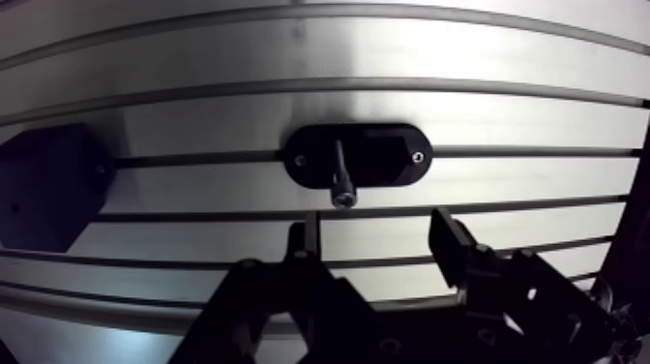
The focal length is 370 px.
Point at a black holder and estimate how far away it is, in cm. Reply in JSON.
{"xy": [392, 156], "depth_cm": 25.2}
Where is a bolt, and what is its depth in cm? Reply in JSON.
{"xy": [342, 174], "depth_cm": 22.5}
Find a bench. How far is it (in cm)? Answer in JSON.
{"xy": [483, 59], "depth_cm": 22.9}
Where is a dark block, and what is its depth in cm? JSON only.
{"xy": [48, 184], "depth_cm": 20.5}
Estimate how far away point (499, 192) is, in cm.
27.6
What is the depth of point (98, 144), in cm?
25.6
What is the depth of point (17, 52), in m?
0.219
